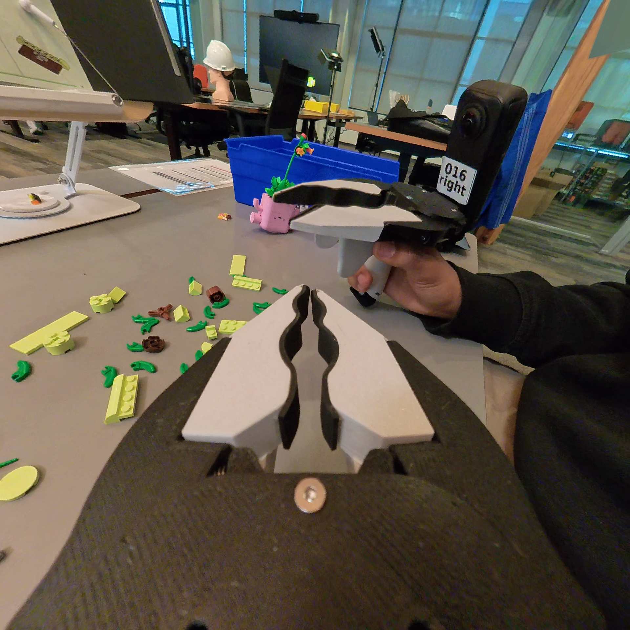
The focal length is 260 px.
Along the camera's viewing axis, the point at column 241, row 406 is seven centimetres out.
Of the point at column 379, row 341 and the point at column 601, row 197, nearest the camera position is the point at column 379, row 341.
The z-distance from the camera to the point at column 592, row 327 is twenty-seven centimetres.
